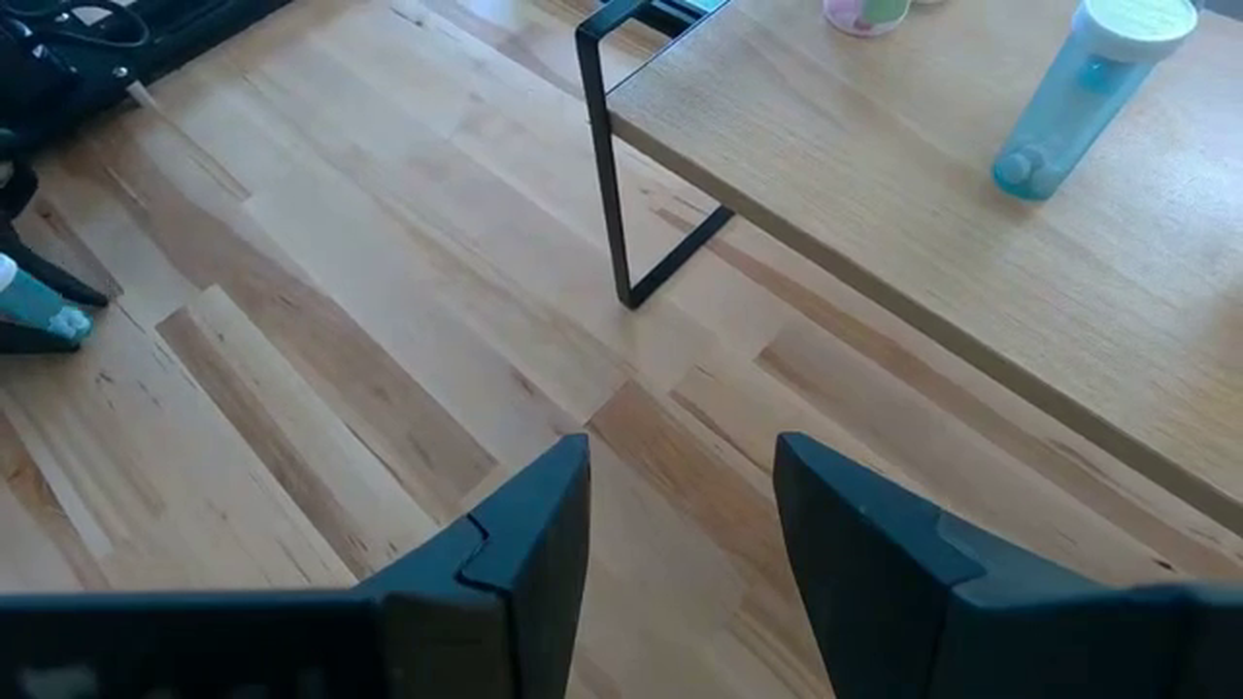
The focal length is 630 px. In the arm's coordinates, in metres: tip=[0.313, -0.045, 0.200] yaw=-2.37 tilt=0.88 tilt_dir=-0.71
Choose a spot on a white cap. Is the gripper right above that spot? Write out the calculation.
White cap: at (1133, 30)
Going straight down, the gripper lands at: (702, 611)
Gap right in the image ≈ 0.117 m
Gap up in the image ≈ 0.115 m
Image right, in the arm's axes = (cos(yaw), sin(yaw)) = (cos(-2.37), sin(-2.37)) = (-0.717, -0.697)
Image up, in the arm's axes = (-sin(yaw), cos(yaw)) = (0.697, -0.717)
Move = gap right × image right + gap up × image up = 0.117 × (-0.717, -0.697) + 0.115 × (0.697, -0.717) = (-0.004, -0.164) m
Goal = tip + move = (0.313, -0.045) + (-0.004, -0.164) = (0.309, -0.209) m
Length of the move = √((-0.004)² + (-0.164)²) = 0.164 m
Lined up (within 0.02 m)? 0.164 ≥ 0.02, so no
